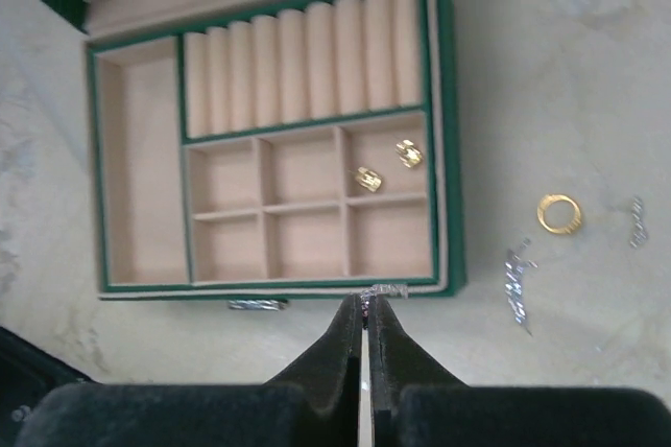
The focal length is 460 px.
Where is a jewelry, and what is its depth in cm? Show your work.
Pixel: (551, 198)
Opposite edges: (537, 214), (581, 214)
Span in pixels = 581 - 537 = 44 px
True span ~ 2.4 cm
Depth = focal length * true span / span in pixels = 460 * 2.4 / 44 = 25.1 cm
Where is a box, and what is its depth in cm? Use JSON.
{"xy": [256, 98], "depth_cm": 25.5}
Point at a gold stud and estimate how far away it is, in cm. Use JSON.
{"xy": [409, 154], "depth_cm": 23.9}
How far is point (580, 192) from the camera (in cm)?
25.5
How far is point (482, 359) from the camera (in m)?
0.28
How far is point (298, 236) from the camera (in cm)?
26.3
